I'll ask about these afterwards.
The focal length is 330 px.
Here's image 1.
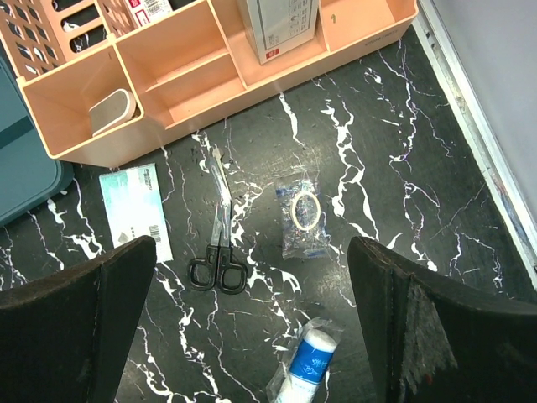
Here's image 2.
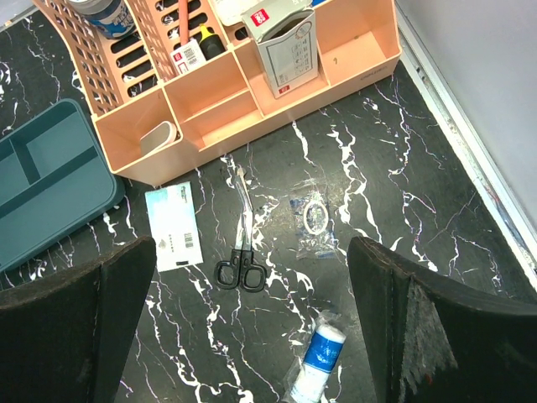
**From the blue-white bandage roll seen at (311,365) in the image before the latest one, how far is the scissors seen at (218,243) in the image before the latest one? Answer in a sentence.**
The vector from the blue-white bandage roll seen at (311,365) in the image before the latest one to the scissors seen at (218,243) in the image before the latest one has a length of 6 inches.

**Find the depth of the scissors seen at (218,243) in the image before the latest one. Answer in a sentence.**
From where the picture was taken, the scissors seen at (218,243) in the image before the latest one is about 13 inches away.

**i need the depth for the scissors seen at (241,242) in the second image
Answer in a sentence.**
The scissors seen at (241,242) in the second image appears at a camera distance of 15 inches.

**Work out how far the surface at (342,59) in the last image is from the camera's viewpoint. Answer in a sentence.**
The distance from the camera to the surface at (342,59) in the last image comes out to 16 inches.

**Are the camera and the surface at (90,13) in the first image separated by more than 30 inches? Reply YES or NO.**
NO

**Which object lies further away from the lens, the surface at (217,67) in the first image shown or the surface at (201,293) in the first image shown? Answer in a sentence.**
Comparing how far the surface at (217,67) in the first image shown and the surface at (201,293) in the first image shown are from the camera, the farther is the surface at (201,293) in the first image shown.

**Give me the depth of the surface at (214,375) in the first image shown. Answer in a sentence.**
Along the camera's viewing axis, the surface at (214,375) in the first image shown is 13 inches out.

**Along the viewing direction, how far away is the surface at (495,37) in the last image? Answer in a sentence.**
Judging by eye, the surface at (495,37) in the last image is 12 inches from the camera.

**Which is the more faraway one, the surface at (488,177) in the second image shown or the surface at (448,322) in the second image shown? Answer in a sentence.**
Ranking the surface at (488,177) in the second image shown and the surface at (448,322) in the second image shown by depth, the farther comes out as the surface at (488,177) in the second image shown.

